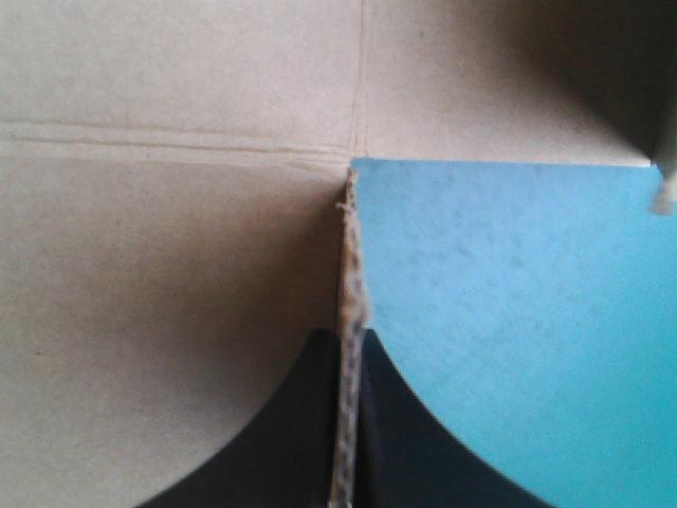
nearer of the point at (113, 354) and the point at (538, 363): point at (113, 354)
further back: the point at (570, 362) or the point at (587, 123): point at (570, 362)
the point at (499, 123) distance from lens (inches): 5.9
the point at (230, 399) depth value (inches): 5.8
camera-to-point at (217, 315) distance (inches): 5.5
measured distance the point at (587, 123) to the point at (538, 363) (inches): 3.3
